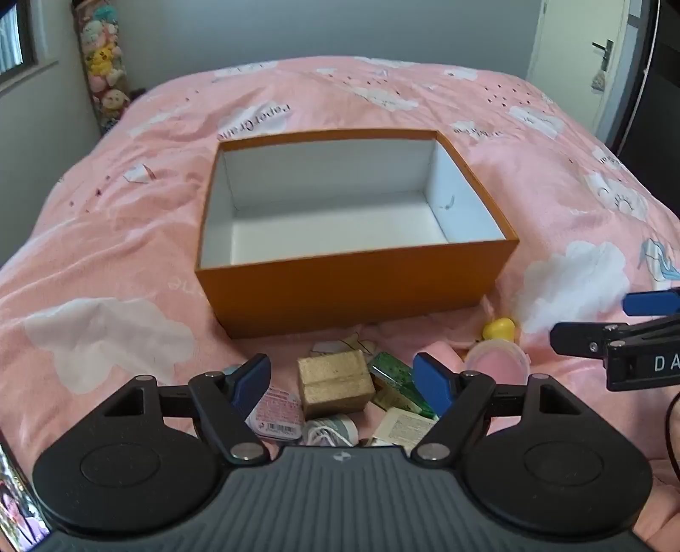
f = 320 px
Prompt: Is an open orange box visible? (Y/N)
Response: Y

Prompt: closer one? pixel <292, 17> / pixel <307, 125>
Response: pixel <307, 125>

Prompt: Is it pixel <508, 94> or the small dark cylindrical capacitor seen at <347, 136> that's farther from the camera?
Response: This image doesn't seem to have a small dark cylindrical capacitor in it.

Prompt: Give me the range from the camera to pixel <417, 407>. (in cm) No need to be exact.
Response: 27 centimetres

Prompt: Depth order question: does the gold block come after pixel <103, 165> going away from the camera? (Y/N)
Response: N

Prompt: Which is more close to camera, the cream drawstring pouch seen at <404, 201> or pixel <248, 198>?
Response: I can't tell, because I don't see any cream drawstring pouch.

